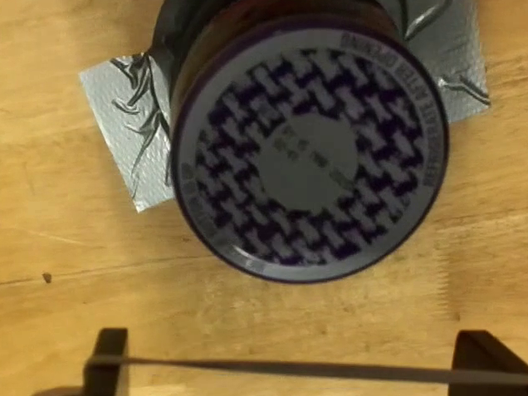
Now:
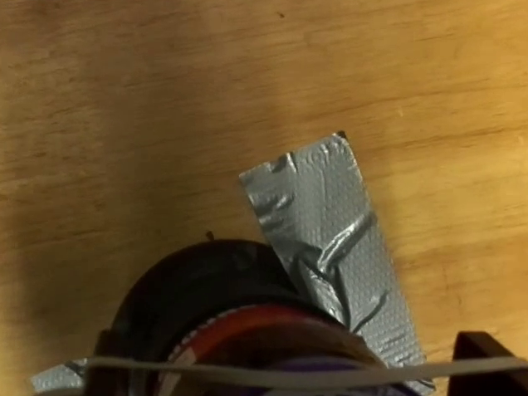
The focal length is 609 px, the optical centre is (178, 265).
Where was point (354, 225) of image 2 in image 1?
out of view
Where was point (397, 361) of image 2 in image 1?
[453, 73]
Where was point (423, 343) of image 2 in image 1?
[486, 53]
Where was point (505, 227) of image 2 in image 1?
out of view
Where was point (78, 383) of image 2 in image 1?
[123, 79]
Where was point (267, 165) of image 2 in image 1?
out of view
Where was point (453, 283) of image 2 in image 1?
out of view
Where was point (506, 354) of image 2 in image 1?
on the gripper
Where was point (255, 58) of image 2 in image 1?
out of view
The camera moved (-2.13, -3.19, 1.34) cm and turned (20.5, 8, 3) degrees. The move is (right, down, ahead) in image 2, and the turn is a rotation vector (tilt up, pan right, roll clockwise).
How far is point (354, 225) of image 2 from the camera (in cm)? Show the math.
Match in image 1: out of view, so can't triangulate
Depth ≈ 26.7 cm
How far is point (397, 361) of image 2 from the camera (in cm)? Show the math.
Match in image 1: (453, 73)
Lens distortion: small
Without the rotation = (453, 73) rotated by (-20.5, -8, -3) degrees = (342, 290)
Shift in y = 290 − 361 = -71 px
Pixels from centre = 290 − 265 = 25 px
Depth = (focal length × move down − pixels from centre × move ahead) ÷ shift = (609 × (-3.19) − 25 × 1.34) ÷ (-71) = (-1942.71 − 33.5) ÷ (-71) = -1976.21 ÷ (-71) = 27.8 cm
